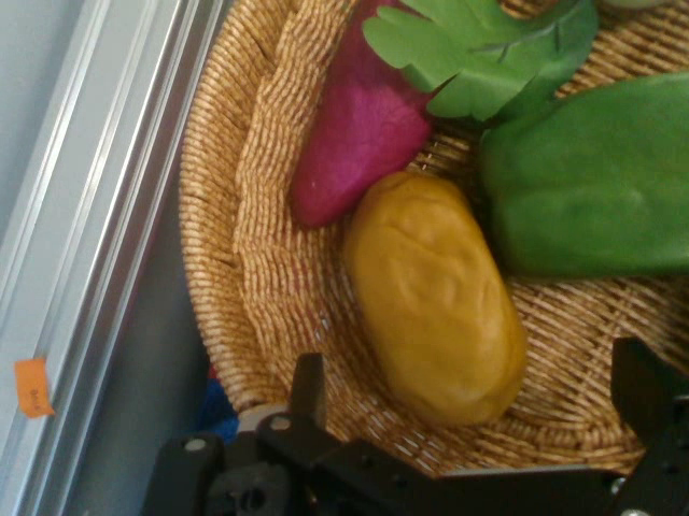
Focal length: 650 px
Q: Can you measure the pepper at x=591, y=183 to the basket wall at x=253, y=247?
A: I'd say 0.117 m.
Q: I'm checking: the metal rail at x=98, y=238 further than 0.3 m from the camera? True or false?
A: True.
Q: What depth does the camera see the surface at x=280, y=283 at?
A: 0.251 m from the camera.
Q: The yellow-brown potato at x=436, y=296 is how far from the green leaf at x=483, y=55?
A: About 0.090 m, straight-line.
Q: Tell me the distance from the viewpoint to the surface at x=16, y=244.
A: The surface at x=16, y=244 sits about 0.377 m away.
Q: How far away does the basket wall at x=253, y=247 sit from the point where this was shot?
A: 0.239 m.
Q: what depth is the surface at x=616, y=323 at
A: The depth is 0.249 m.
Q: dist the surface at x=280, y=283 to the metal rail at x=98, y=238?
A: Straight line: 0.167 m.
